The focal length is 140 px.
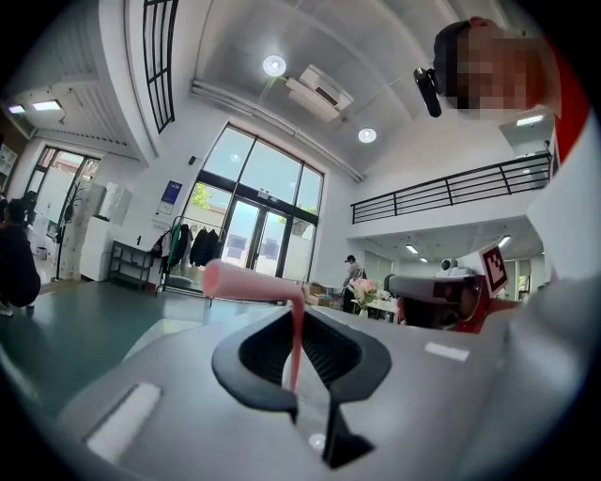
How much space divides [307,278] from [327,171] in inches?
136.19

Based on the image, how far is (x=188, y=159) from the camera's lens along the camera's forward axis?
88.71 inches

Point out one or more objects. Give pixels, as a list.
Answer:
- straw (246, 282)

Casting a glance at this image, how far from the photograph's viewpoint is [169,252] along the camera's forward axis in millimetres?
1907

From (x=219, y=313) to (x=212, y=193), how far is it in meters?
2.44

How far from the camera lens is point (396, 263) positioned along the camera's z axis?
5851 mm

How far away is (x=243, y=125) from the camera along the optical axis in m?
3.07

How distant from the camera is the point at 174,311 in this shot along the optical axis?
1.57 meters

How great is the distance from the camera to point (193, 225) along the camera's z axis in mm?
2450

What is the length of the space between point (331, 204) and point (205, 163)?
364.1cm

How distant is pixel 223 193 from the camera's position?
292.2 centimetres

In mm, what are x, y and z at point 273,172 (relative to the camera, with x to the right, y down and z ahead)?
(-670, -1817, 3654)

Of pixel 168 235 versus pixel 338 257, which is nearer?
pixel 168 235

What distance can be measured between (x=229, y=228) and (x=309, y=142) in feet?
10.89

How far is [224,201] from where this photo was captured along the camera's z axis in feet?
9.65

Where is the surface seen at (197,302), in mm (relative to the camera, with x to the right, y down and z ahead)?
(-1899, 1204, 2223)

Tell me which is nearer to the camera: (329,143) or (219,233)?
(219,233)

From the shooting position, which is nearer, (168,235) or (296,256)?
(168,235)
